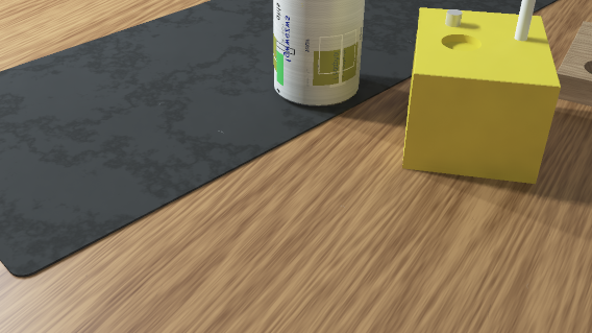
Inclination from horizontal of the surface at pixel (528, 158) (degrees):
90 deg
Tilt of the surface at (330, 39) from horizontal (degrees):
90 deg
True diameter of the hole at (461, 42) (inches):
1.1 inches
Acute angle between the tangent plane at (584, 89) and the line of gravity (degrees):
0 deg
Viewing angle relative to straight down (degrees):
54 deg
